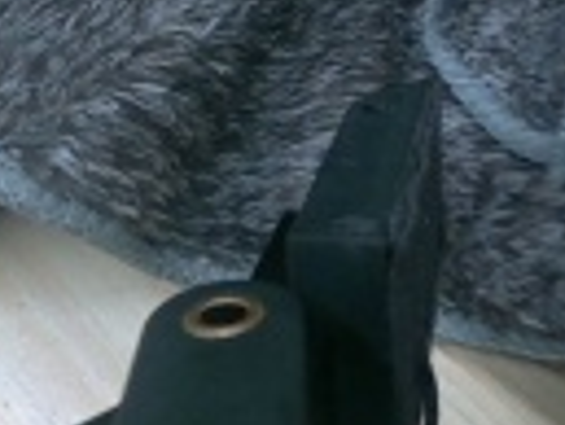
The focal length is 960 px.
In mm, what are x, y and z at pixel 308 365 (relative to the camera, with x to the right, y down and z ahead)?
(2, 11, 70)

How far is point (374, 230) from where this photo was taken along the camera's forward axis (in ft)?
0.243

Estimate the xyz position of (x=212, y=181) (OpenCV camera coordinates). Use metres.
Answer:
(-0.012, -0.006, 0.177)

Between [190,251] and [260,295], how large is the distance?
3.92 inches

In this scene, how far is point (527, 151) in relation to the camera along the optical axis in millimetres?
160

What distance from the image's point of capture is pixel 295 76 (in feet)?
0.612

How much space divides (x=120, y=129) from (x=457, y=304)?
6.2 centimetres

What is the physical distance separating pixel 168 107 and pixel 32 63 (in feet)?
0.116

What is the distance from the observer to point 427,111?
0.310ft

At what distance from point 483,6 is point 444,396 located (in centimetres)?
7.1

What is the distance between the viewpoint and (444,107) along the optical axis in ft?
0.562

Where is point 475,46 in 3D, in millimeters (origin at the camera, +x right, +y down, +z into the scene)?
(35, -31, 172)

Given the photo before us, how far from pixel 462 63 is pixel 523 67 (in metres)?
0.011

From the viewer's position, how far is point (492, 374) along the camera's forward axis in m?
0.167

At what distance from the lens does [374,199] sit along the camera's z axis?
0.078 meters

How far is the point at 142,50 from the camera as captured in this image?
0.563 ft

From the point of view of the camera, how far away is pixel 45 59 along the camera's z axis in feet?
0.610
